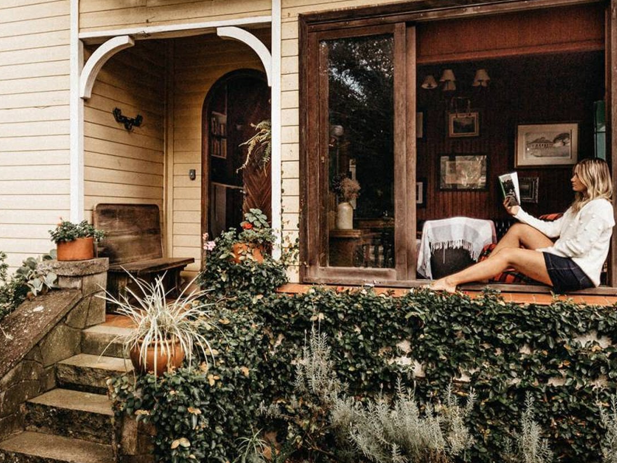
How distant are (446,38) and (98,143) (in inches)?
130

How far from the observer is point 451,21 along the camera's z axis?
4582 mm

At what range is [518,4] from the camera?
431cm

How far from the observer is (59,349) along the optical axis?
4.63 meters

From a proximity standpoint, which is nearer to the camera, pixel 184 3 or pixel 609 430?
pixel 609 430

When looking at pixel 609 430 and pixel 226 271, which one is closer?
pixel 609 430

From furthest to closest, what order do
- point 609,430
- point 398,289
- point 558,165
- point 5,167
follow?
point 558,165, point 5,167, point 398,289, point 609,430

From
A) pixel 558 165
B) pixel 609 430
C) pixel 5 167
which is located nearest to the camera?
pixel 609 430

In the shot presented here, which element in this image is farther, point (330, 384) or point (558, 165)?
point (558, 165)

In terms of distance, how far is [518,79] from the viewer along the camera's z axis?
668 cm

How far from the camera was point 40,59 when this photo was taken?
547 centimetres

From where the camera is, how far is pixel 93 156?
5563 millimetres

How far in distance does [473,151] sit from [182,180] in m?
3.30

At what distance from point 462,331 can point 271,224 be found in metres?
1.68

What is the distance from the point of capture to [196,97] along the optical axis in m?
6.61

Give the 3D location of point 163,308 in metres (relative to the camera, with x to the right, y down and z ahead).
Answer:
(-0.86, 0.45, 3.50)

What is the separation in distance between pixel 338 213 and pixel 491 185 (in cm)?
280

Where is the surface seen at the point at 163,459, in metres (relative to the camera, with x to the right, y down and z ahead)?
(-0.79, 1.23, 3.23)

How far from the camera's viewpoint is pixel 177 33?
5.14m

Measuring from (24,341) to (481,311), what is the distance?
3.23m

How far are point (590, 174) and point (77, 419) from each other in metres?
4.01

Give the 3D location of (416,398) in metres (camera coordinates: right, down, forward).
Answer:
(0.72, 1.13, 4.22)

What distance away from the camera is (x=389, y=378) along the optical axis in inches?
166
